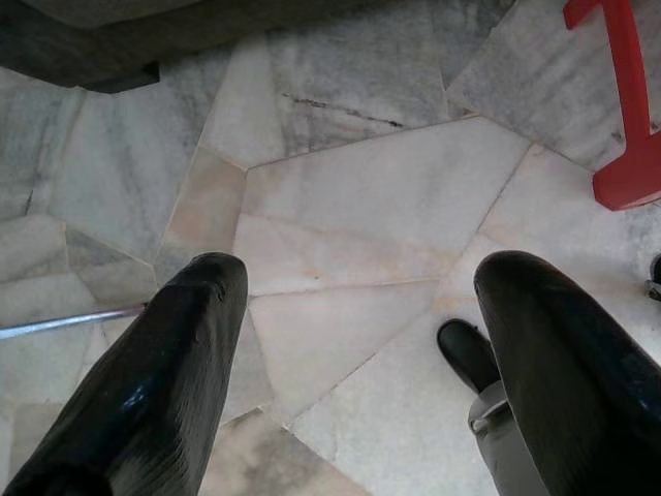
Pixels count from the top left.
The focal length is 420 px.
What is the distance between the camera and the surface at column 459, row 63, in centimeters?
67

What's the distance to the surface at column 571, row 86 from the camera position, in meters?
0.64

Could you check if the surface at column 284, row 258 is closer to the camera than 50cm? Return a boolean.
False

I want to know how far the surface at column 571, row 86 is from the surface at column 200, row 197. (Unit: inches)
25

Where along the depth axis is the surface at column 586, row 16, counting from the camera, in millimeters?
599

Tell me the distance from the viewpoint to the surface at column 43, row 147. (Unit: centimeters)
85

